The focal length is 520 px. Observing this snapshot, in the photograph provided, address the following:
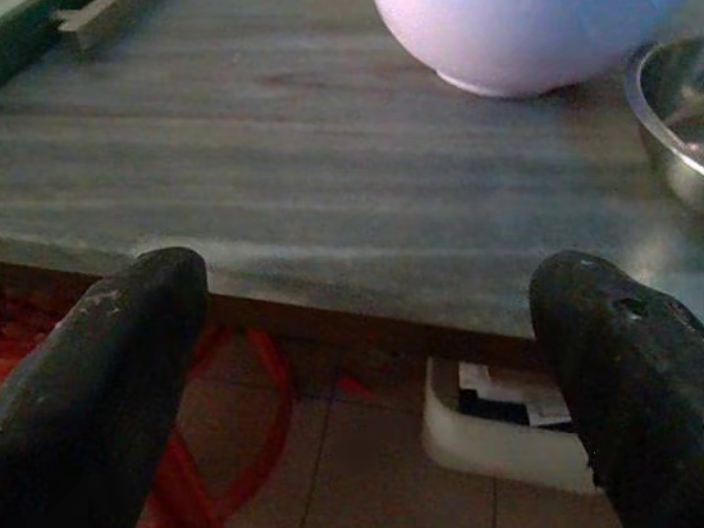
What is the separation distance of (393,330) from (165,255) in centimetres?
8.4

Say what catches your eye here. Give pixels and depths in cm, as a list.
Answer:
- steel bowl (693,119): 19.9 cm
- lilac bowl (540,18): 17.0 cm

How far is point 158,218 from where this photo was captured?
17.4 cm

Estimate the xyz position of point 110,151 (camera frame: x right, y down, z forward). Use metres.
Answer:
(-0.095, -0.044, 0.200)

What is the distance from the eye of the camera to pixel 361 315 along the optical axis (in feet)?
0.511

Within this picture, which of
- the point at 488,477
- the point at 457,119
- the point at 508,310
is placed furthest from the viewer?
the point at 488,477

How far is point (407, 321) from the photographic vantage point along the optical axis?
0.500 feet

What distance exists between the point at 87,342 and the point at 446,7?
0.165 m

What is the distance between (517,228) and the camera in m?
0.169

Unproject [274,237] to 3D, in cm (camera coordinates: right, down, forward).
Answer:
(-2.5, -0.8, 16.8)

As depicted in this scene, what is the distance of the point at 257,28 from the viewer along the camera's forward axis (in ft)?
0.898

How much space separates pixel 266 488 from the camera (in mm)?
805

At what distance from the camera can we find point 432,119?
0.212 m

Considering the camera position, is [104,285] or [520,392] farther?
[520,392]

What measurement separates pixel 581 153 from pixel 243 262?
0.130m

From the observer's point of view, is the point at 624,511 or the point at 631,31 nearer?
the point at 624,511

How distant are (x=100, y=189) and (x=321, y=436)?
2.408 ft

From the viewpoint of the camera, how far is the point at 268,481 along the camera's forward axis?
0.811 m
